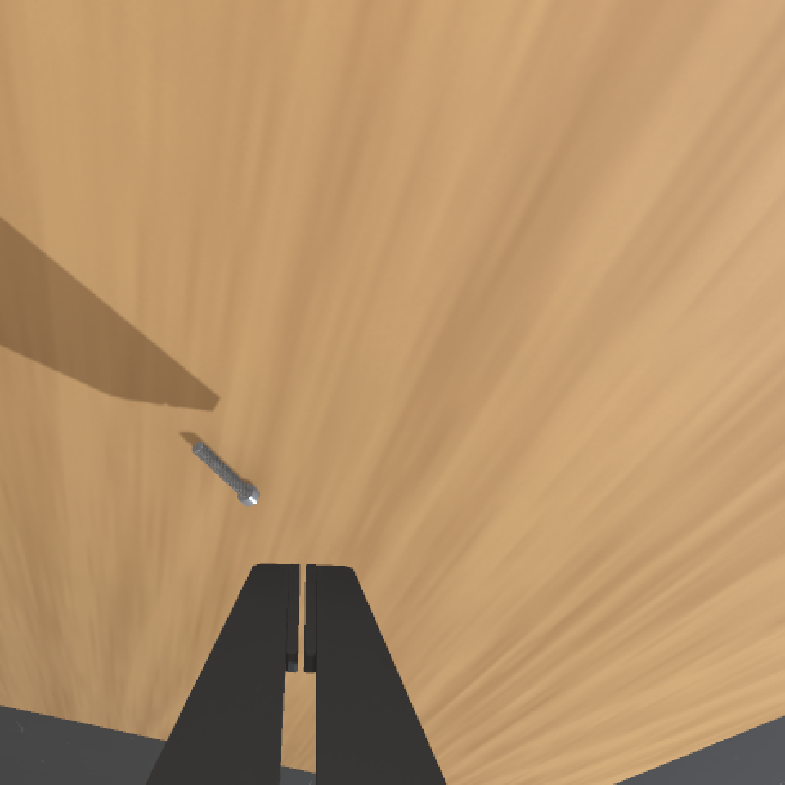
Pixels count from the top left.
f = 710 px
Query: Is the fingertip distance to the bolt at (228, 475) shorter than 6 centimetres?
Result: Yes.
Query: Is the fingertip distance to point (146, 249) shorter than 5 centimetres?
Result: No.
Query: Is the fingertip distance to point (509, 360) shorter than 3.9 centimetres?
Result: No.
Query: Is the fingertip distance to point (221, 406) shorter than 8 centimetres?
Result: Yes.
